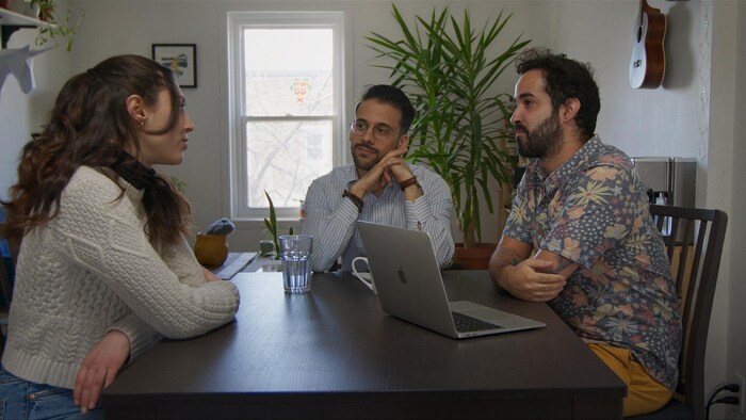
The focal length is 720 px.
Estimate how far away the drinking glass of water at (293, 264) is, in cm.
175.3
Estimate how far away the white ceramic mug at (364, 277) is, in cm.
180.3
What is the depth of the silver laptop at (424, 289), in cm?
135.1
